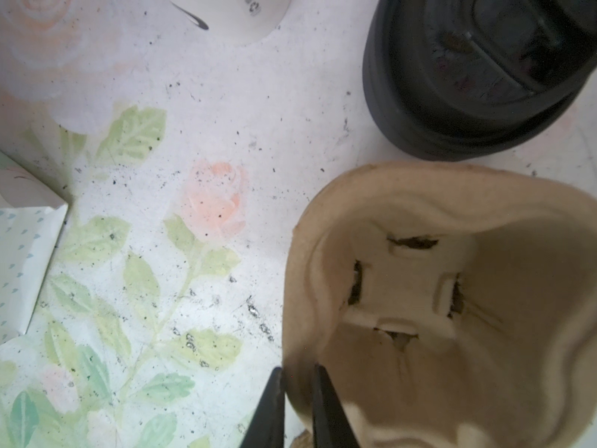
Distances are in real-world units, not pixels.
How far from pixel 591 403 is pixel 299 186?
0.14 metres

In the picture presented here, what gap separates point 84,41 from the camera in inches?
6.08

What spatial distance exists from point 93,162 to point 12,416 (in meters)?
0.22

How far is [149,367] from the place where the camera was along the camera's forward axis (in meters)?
0.18

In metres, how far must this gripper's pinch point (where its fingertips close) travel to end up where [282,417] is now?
0.02

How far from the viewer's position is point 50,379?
0.19 m

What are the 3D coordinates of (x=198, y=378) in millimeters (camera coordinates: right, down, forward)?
(-70, 102, 172)

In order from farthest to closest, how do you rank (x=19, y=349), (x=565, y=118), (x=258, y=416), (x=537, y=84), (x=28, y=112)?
(x=19, y=349), (x=28, y=112), (x=565, y=118), (x=537, y=84), (x=258, y=416)

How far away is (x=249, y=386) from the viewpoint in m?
0.17

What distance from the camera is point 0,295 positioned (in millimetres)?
159

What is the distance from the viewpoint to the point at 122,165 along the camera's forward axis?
0.16 metres

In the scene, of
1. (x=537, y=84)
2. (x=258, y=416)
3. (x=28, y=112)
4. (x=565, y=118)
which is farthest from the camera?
(x=28, y=112)

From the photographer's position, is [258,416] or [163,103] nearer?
[258,416]

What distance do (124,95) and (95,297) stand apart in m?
0.13

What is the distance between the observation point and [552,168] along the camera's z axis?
0.13m

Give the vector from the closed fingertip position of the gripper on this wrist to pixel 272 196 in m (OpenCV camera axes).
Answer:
(-0.014, -0.070, 0.059)

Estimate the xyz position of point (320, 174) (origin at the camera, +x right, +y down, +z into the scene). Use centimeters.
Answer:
(1.3, -2.6, 14.6)

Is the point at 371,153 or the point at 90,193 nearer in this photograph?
the point at 371,153

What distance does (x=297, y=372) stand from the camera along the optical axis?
0.08 meters

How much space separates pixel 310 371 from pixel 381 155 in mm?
108

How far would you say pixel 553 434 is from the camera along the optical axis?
0.275ft

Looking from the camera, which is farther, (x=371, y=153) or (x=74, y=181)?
(x=74, y=181)

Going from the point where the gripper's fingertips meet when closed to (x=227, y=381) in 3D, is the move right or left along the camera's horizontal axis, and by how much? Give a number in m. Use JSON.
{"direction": "left", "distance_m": 0.048}

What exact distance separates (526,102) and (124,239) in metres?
0.21

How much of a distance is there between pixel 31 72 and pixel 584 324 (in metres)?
0.29

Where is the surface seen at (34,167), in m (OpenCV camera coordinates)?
(-0.175, -0.035, 0.169)

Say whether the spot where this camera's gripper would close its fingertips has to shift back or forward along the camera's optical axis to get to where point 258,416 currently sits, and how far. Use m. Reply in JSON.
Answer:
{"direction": "back", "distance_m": 0.024}
